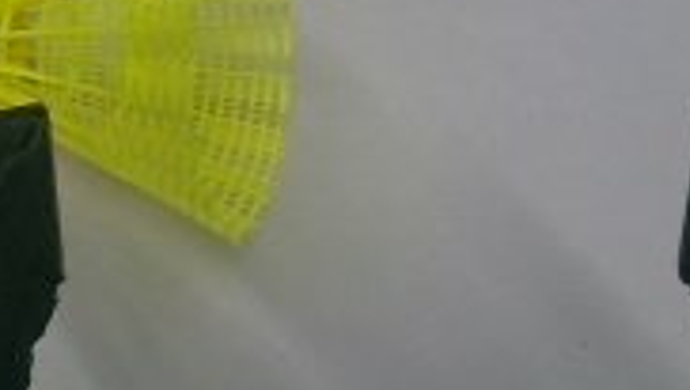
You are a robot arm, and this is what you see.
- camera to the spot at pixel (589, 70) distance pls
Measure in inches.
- 8.0 inches
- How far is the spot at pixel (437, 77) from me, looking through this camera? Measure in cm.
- 19.4 centimetres
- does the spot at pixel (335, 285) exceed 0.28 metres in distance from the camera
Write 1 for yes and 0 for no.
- 0
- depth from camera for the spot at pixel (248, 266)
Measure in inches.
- 6.4 inches
